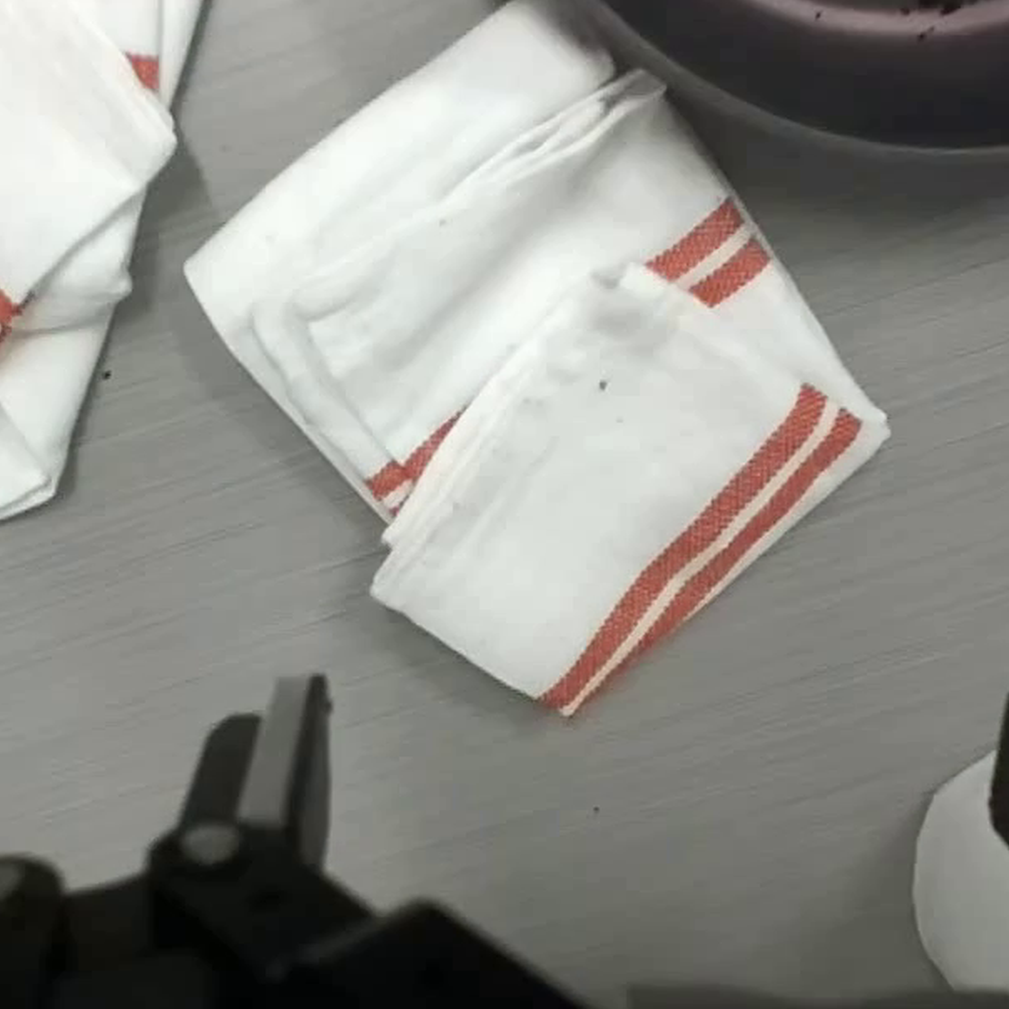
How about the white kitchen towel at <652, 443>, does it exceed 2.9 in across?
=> yes
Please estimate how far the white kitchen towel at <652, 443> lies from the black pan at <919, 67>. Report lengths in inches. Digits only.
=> 5.2
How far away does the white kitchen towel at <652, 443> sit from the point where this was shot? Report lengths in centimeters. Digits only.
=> 40.1
